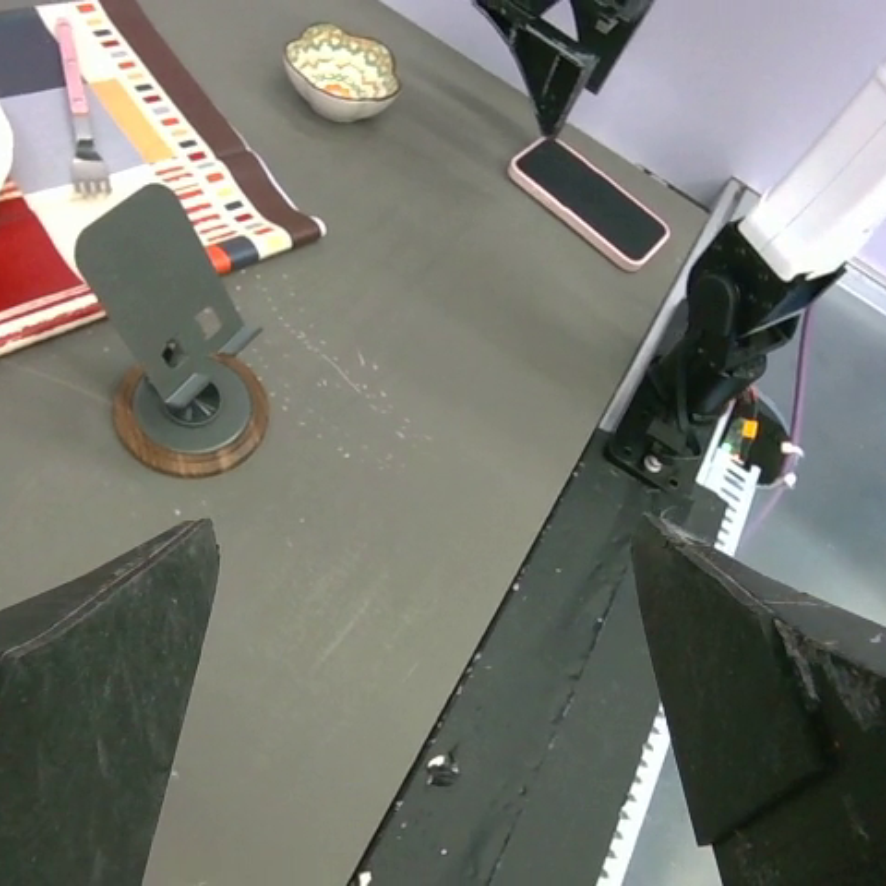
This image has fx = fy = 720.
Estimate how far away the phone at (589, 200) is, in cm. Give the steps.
Actual size ≈ 15.2 cm
Endpoints: (526, 149), (653, 253)
Size in pixels = sqrt((653 - 526)^2 + (253 - 149)^2) = 164 px
Depth = focal length * actual size / size in pixels = 720 * 15.2 / 164 = 66.7 cm
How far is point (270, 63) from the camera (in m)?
0.637
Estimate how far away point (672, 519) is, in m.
0.512
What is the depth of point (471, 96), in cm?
69.7
